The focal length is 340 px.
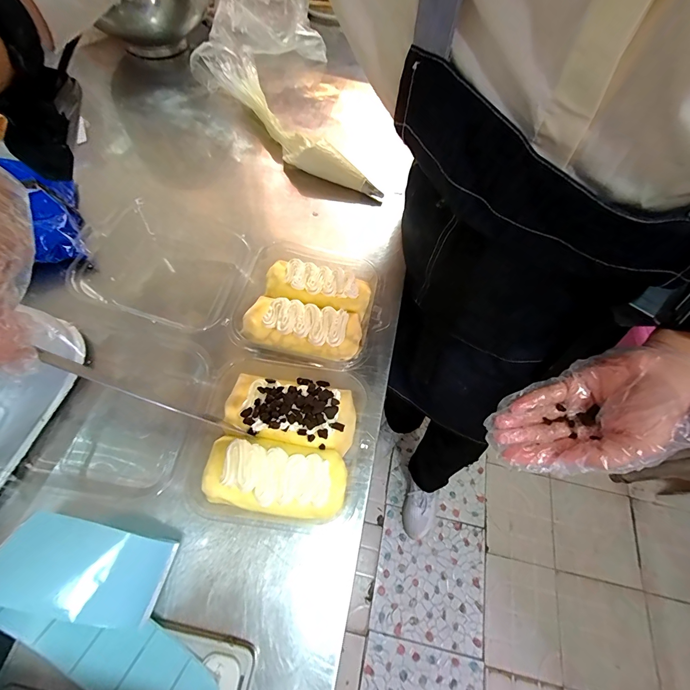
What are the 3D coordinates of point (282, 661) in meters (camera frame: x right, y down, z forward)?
(-0.046, 0.233, 0.251)

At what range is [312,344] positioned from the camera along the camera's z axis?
0.334m

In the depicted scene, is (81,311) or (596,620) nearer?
(81,311)

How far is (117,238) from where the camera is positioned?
355 mm

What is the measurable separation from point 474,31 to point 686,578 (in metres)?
1.479

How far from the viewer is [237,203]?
0.460 metres

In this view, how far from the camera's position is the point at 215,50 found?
0.533m

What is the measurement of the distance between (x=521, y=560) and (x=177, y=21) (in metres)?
1.452

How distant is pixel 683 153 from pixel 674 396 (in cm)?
16.4

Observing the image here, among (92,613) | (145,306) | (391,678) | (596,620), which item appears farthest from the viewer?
(596,620)

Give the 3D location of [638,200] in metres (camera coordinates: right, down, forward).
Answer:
(0.165, -0.081, 0.193)

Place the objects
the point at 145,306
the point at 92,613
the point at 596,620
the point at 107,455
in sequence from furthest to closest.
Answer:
the point at 596,620 > the point at 145,306 > the point at 107,455 > the point at 92,613

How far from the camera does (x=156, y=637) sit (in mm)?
242

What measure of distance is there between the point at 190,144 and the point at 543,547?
51.35 inches

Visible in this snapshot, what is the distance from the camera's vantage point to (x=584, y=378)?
301mm

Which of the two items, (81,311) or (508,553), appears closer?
(81,311)

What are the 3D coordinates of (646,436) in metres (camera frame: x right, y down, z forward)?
(0.221, 0.067, 0.250)

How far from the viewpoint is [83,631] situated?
0.775 feet

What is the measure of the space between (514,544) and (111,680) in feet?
3.524

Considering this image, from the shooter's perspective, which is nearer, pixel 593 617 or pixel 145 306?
pixel 145 306

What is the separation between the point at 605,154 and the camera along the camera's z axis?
0.189 metres

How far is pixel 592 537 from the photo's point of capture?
1022 millimetres

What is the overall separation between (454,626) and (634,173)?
1094mm
